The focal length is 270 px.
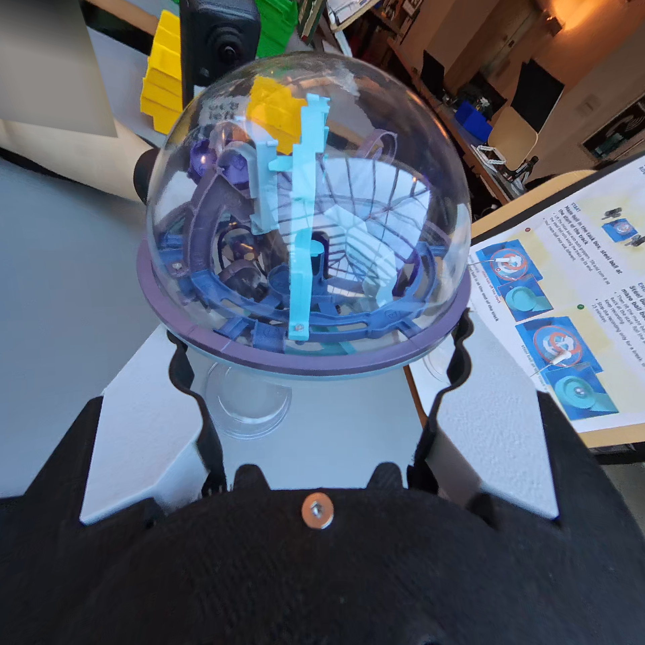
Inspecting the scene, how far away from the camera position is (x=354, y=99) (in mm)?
108

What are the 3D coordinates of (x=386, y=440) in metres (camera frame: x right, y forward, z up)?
(0.096, 0.407, -0.178)

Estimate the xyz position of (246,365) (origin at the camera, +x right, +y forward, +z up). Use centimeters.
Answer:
(-2.7, 9.7, -1.5)

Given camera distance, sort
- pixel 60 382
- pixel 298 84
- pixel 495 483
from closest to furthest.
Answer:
pixel 495 483
pixel 298 84
pixel 60 382

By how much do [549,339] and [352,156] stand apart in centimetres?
38.6

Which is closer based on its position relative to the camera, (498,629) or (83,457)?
(498,629)

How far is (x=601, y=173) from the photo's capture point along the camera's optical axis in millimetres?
356

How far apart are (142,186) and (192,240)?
296 mm

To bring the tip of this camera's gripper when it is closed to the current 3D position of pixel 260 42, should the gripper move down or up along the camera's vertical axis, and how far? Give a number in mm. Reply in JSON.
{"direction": "up", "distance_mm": 679}

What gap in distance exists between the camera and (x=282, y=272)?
0.327ft

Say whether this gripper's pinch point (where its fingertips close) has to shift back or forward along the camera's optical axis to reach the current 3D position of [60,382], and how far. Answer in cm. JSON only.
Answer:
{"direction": "forward", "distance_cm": 10.5}

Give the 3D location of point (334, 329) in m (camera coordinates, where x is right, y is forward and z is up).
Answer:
(0.004, 0.101, -0.003)

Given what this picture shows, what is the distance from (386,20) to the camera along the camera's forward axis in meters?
3.240

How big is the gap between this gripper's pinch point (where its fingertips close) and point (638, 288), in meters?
0.394

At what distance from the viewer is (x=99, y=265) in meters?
0.326

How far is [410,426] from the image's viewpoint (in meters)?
0.444

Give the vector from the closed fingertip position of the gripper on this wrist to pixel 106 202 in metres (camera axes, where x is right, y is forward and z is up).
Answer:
(-0.293, 0.216, 0.151)

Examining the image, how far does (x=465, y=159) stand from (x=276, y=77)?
7.769ft

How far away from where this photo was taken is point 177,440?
0.218 feet

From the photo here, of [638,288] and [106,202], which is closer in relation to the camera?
[638,288]

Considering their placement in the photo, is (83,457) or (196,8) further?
(196,8)

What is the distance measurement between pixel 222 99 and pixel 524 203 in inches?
18.37

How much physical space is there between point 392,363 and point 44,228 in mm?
429

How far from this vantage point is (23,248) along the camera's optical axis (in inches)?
11.66

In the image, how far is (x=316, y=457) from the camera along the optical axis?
1.131 ft

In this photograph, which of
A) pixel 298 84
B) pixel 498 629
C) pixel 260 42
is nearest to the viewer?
pixel 498 629

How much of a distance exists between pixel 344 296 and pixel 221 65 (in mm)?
194
